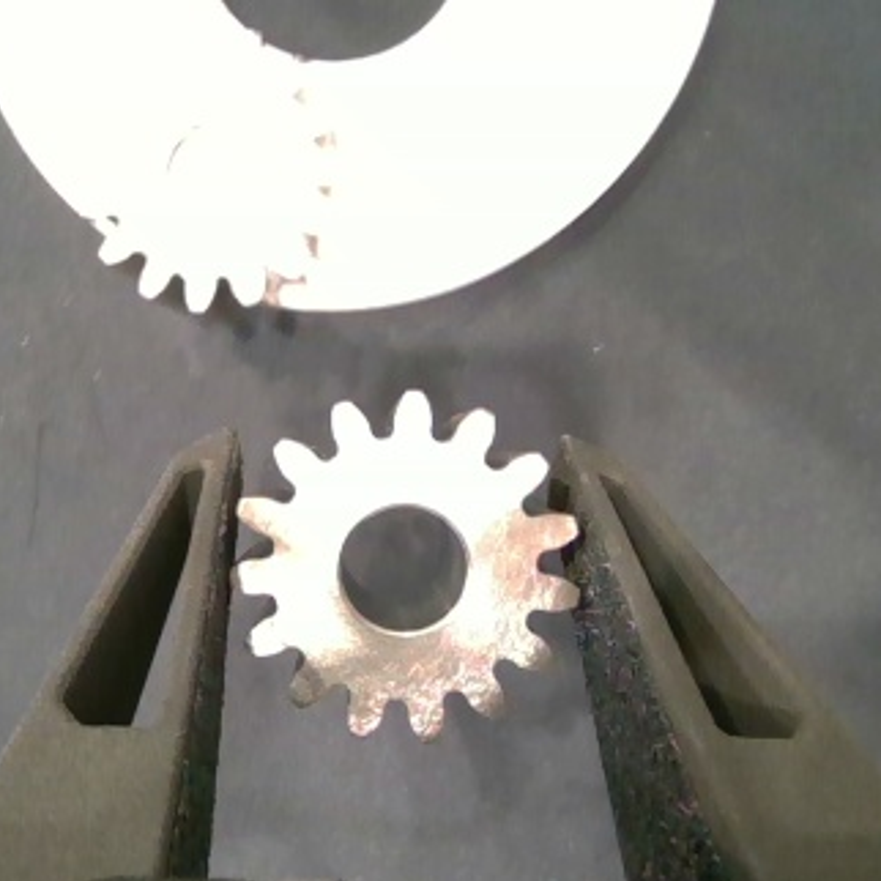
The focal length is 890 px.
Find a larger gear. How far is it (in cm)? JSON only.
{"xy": [403, 469], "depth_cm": 10.7}
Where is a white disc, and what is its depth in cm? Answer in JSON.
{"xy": [488, 121], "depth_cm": 16.4}
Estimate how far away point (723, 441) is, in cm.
17.5
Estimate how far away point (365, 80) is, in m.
0.164
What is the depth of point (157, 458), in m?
0.180
